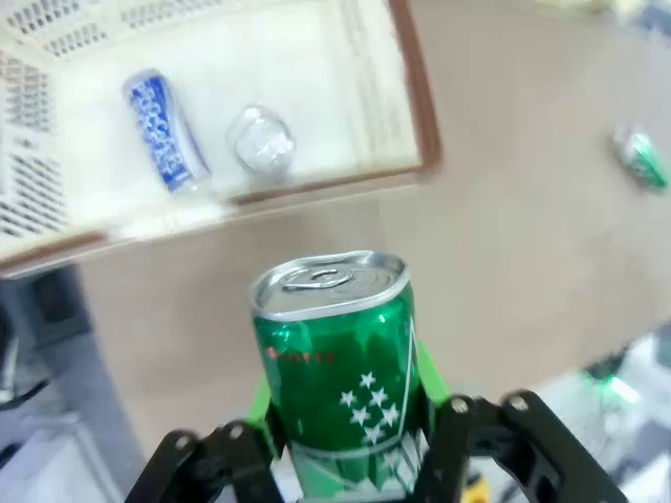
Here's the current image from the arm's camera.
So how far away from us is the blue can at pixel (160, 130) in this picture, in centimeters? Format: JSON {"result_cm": 37.1}
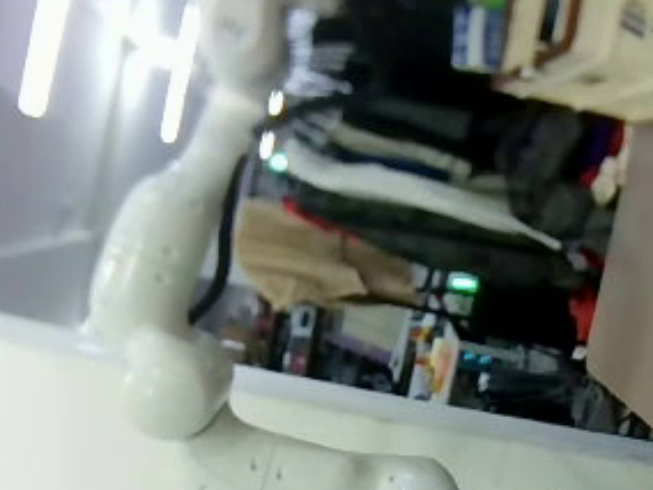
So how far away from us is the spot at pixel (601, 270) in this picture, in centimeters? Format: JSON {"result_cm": 176.1}
